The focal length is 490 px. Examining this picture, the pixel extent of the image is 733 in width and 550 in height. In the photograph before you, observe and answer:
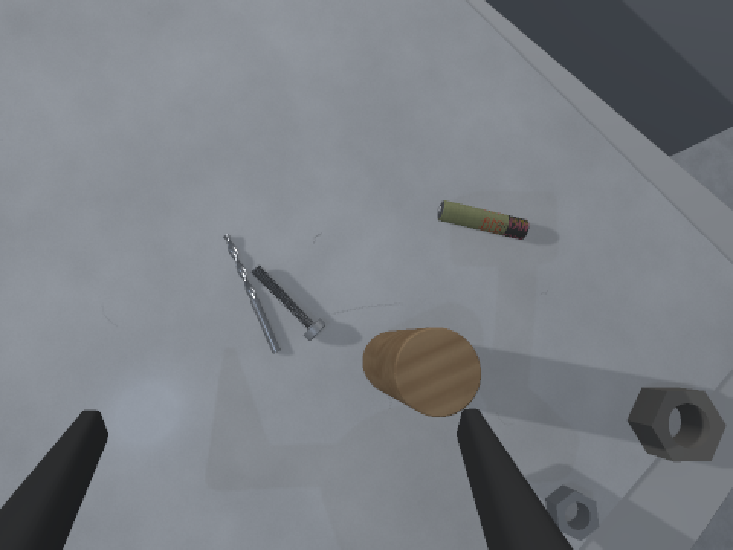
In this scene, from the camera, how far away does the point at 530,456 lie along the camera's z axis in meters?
0.246

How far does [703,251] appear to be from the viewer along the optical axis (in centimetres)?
27.6

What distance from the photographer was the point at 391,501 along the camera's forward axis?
0.233m

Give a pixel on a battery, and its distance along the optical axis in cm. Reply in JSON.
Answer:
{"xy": [483, 220], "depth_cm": 24.8}

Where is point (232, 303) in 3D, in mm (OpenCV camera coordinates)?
(-66, 14, 232)

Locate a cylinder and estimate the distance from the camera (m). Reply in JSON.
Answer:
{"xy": [423, 368], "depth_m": 0.169}

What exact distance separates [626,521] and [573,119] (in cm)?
20.6

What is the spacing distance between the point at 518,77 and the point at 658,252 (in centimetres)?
11.9

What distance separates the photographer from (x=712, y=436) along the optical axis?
0.244 meters

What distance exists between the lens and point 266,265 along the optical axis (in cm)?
23.7

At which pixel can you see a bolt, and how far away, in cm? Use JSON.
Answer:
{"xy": [289, 303], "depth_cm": 22.9}

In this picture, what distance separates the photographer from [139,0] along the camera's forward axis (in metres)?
0.244

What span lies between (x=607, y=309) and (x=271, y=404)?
0.177 meters

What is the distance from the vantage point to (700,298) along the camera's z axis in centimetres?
27.2

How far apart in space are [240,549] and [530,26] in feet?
2.369

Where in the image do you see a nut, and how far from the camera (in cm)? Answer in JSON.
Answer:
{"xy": [582, 517], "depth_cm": 24.2}

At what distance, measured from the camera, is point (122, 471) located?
8.45 inches

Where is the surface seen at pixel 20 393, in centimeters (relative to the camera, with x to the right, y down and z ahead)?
(-16.0, 5.5, 21.1)
